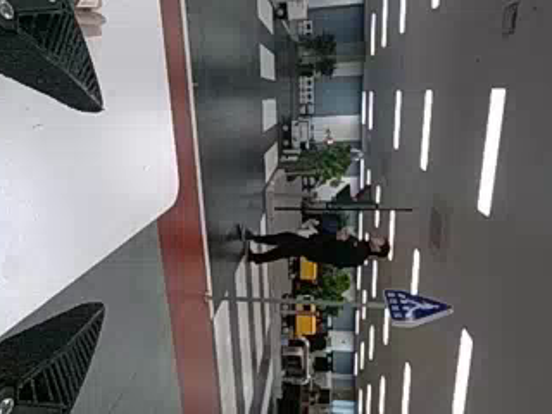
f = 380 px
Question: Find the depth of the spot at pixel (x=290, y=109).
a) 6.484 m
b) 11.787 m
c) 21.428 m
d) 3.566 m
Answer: b

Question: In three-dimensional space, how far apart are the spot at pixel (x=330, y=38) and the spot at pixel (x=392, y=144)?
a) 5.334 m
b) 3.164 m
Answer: a

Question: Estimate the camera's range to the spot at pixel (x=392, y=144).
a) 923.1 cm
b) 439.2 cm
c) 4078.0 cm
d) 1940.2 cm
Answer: a

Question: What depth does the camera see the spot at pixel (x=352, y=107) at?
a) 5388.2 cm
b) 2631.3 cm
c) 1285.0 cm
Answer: c

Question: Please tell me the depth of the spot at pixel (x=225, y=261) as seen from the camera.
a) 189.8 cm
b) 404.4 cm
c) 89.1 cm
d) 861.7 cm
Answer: b

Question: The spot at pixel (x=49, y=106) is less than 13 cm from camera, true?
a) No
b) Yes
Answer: a

